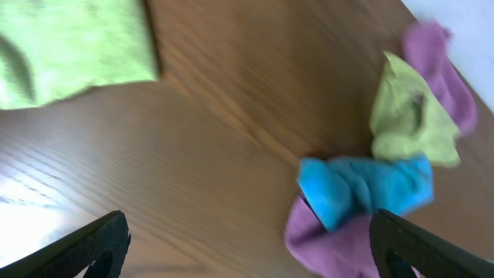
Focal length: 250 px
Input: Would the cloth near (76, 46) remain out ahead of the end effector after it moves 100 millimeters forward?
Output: Yes.
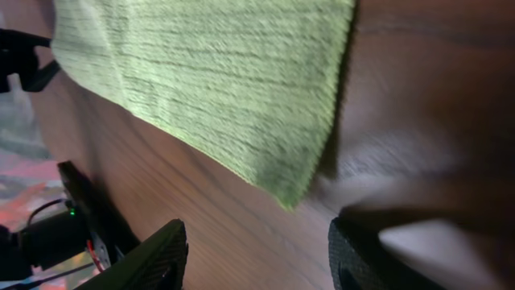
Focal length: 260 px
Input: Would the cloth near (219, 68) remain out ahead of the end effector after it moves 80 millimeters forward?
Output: No.
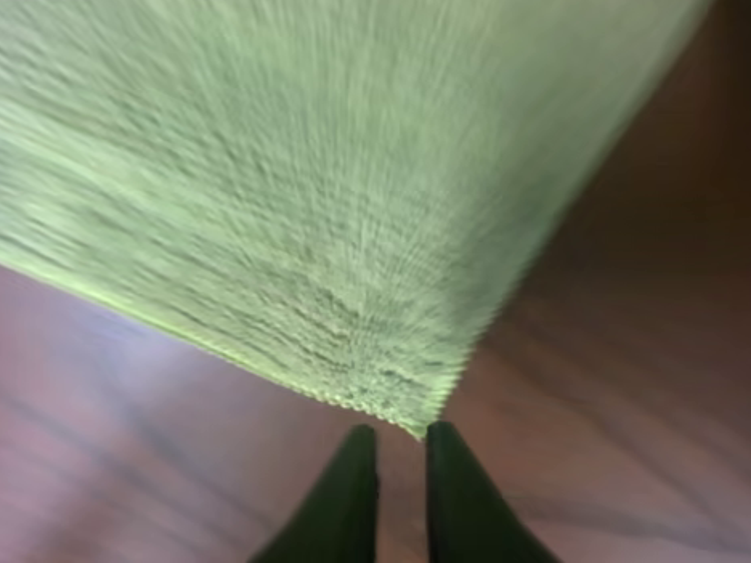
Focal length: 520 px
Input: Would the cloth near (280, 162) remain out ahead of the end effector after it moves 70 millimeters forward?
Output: No.
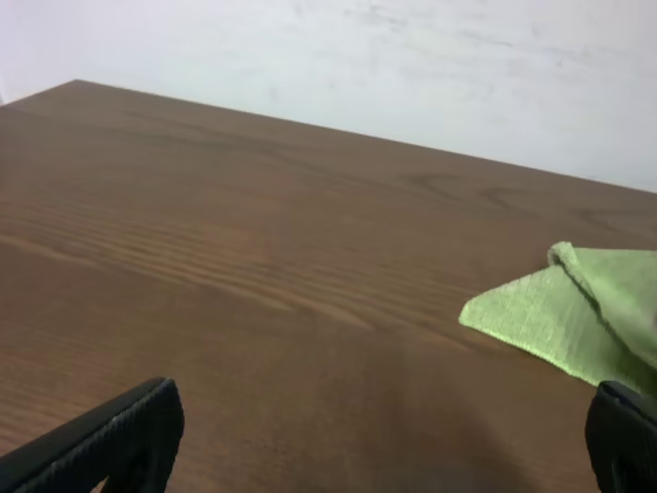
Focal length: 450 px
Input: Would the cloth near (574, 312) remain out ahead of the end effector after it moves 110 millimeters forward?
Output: Yes.
